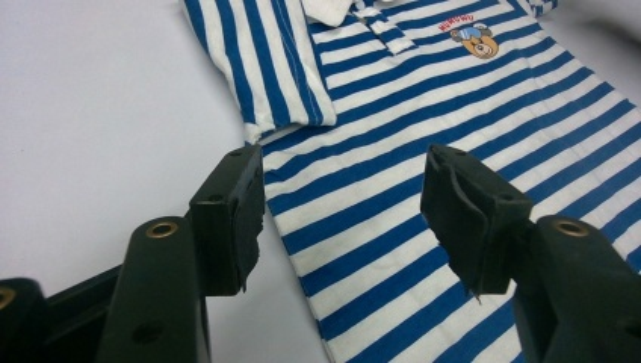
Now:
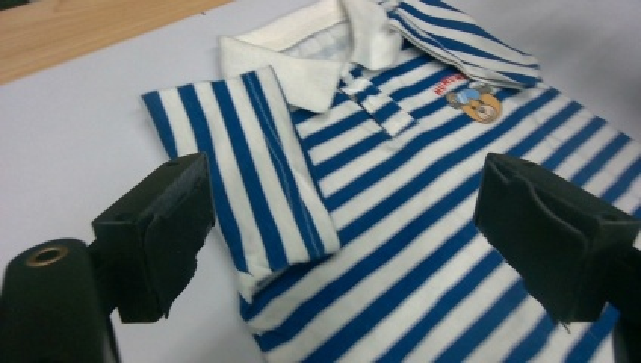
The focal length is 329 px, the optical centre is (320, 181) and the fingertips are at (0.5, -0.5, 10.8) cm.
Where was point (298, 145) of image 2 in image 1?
[310, 47]
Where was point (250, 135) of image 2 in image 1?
[269, 31]
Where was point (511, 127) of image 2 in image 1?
[504, 65]
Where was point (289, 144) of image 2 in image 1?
[302, 43]
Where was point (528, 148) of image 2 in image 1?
[516, 82]
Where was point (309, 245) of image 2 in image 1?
[310, 112]
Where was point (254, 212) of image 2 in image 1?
[265, 85]
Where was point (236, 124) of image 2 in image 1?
[258, 21]
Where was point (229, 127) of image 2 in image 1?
[251, 23]
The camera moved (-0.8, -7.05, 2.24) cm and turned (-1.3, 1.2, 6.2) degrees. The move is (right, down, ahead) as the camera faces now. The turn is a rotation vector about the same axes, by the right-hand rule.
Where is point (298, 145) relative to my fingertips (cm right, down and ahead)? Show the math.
In image 1: (310, 47)
Lens distortion: small
Without the rotation = (310, 47) rotated by (1.3, -1.2, -6.2) degrees = (288, 40)
Parallax in y = 40 - 145 = -105 px
Pixels from centre = 40 - 181 = -141 px
Depth = (focal length * move down - pixels from centre * move ahead) / parallax = (329 * (-7.05) - (-141) * 2.24) / (-105) = (-2319.45 - (-315.84)) / (-105) = -2003.61 / (-105) = 19.1 cm
Right of the camera = (x - centre x) * depth / focal length = (298 - 320) * 19.1 / 329 = -1.3 cm
Down from the camera = (y - centre y) * depth / focal length = (145 - 181) * 19.1 / 329 = -2.1 cm
From the fingertips = (right, down, depth) - fingertips = (-1.3, -2.1, 19.1) - (0.5, -0.5, 10.8) = (-1.8, -1.6, 8.3) cm
Would the fingertips close on that exact spot? no
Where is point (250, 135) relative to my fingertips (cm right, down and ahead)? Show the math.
In image 1: (269, 31)
Lens distortion: small
Without the rotation = (269, 31) rotated by (1.3, -1.2, -6.2) degrees = (245, 28)
Parallax in y = 28 - 135 = -107 px
Pixels from centre = 28 - 181 = -153 px
Depth = (focal length * move down - pixels from centre * move ahead) / parallax = (329 * (-7.05) - (-153) * 2.24) / (-107) = (-2319.45 - (-342.72)) / (-107) = -1976.73 / (-107) = 18.5 cm
Right of the camera = (x - centre x) * depth / focal length = (250 - 320) * 18.5 / 329 = -3.9 cm
Down from the camera = (y - centre y) * depth / focal length = (135 - 181) * 18.5 / 329 = -2.6 cm
From the fingertips = (right, down, depth) - fingertips = (-3.9, -2.6, 18.5) - (0.5, -0.5, 10.8) = (-4.4, -2.1, 7.7) cm
Would the fingertips close on that exact spot? no
